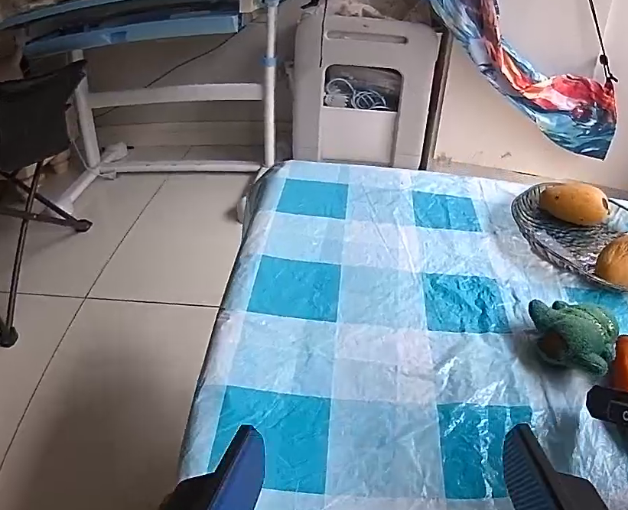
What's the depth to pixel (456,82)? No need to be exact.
I'd estimate 113 cm.

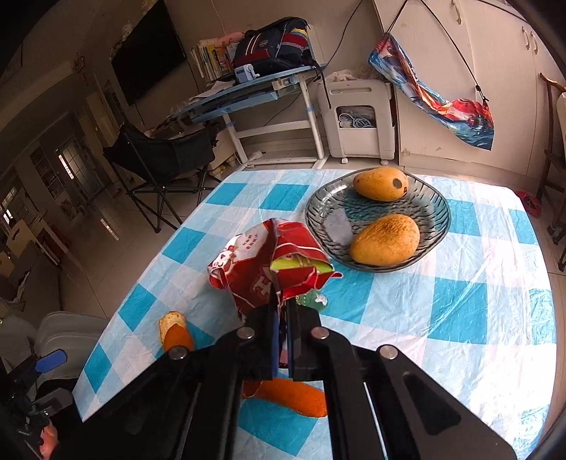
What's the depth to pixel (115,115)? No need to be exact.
I'd estimate 208 cm.

